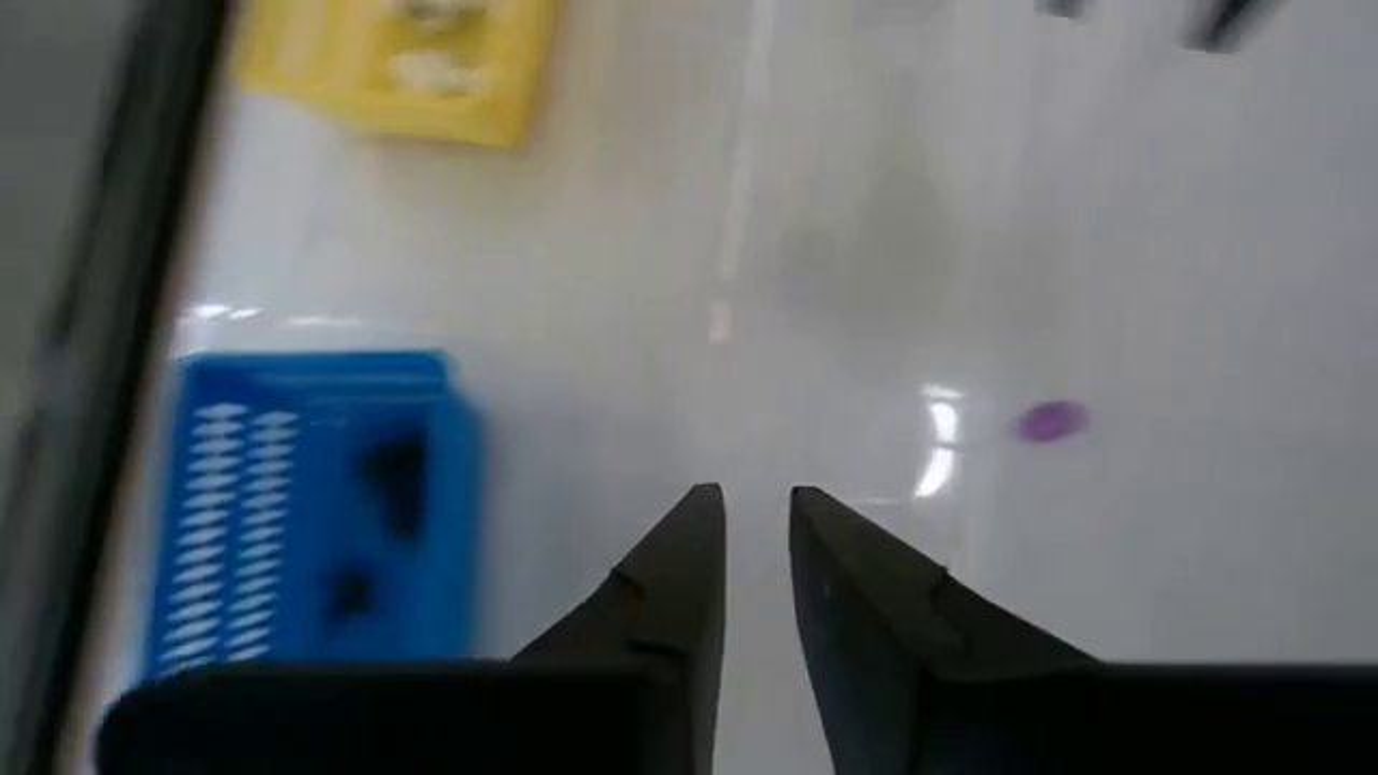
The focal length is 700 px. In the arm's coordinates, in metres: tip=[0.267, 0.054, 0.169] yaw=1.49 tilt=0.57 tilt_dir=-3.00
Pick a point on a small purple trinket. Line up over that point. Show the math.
Small purple trinket: pixel (1056, 418)
Where the gripper would land: (783, 530)
Gap right in the picture ≈ 0.107 m
Gap up in the picture ≈ 0.043 m
Picture right, in the arm's axes = (cos(yaw), sin(yaw)) = (cos(1.49), sin(1.49)) = (0.081, 0.997)
Picture up, in the arm's axes = (-sin(yaw), cos(yaw)) = (-0.997, 0.081)
Move = gap right × picture right + gap up × picture up = 0.107 × (0.081, 0.997) + 0.043 × (-0.997, 0.081) = (-0.034, 0.110) m
New position = tip + move = (0.267, 0.054) + (-0.034, 0.110) = (0.233, 0.164) m
Distance to move = √((-0.034)² + 0.110²) = 0.115 m
Lined up before the move (within 0.02 m)? 0.115 ≥ 0.02, so no
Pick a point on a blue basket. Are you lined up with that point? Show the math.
Blue basket: pixel (324, 487)
Where the gripper would land: (783, 530)
Gap right in the picture ≈ -0.200 m
Gap up in the picture ≈ 0.019 m
Picture right, in the arm's axes = (cos(yaw), sin(yaw)) = (cos(1.49), sin(1.49)) = (0.081, 0.997)
Picture up, in the arm's axes = (-sin(yaw), cos(yaw)) = (-0.997, 0.081)
Move = gap right × picture right + gap up × picture up = -0.200 × (0.081, 0.997) + 0.019 × (-0.997, 0.081) = (-0.035, -0.198) m
New position = tip + move = (0.267, 0.054) + (-0.035, -0.198) = (0.232, -0.144) m
Distance to move = √((-0.035)² + (-0.198)²) = 0.201 m
Lined up (within 0.02 m)? 0.201 ≥ 0.02, so no
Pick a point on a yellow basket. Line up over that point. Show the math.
Yellow basket: pixel (317, 44)
Where the gripper would land: (783, 530)
Gap right in the picture ≈ -0.201 m
Gap up in the picture ≈ 0.214 m
Picture right, in the arm's axes = (cos(yaw), sin(yaw)) = (cos(1.49), sin(1.49)) = (0.081, 0.997)
Picture up, in the arm's axes = (-sin(yaw), cos(yaw)) = (-0.997, 0.081)
Move = gap right × picture right + gap up × picture up = -0.201 × (0.081, 0.997) + 0.214 × (-0.997, 0.081) = (-0.230, -0.183) m
New position = tip + move = (0.267, 0.054) + (-0.230, -0.183) = (0.037, -0.129) m
Distance to move = √((-0.230)² + (-0.183)²) = 0.294 m
Lined up before the move (within 0.02 m)? 0.294 ≥ 0.02, so no
